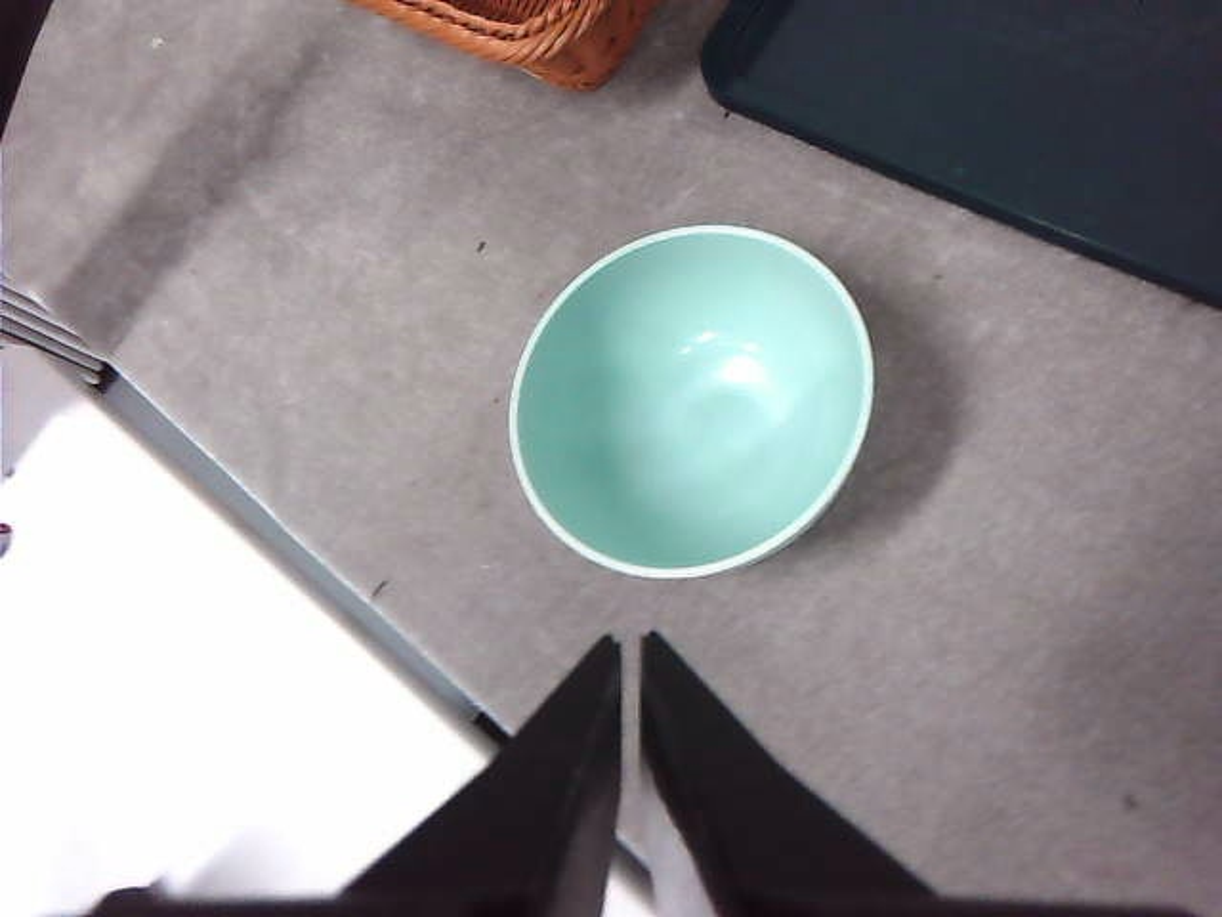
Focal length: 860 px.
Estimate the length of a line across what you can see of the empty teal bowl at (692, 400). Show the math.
Real size: about 12.3 cm
Opposite edges: (510, 402), (871, 402)
Size in pixels = 871 - 510 = 361 px
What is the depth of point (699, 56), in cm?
37.9
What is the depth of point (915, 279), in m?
0.32
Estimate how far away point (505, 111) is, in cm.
40.9
